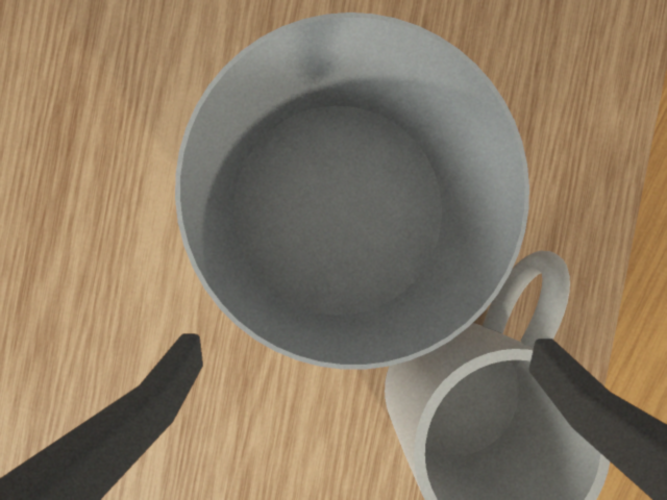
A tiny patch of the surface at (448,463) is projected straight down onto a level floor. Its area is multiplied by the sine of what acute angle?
2°
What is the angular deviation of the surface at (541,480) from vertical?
1°
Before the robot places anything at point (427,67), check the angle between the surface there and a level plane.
89°
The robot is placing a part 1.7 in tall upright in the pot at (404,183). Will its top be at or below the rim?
yes
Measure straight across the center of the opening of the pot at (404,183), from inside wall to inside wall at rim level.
4.5 in
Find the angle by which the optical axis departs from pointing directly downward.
4°
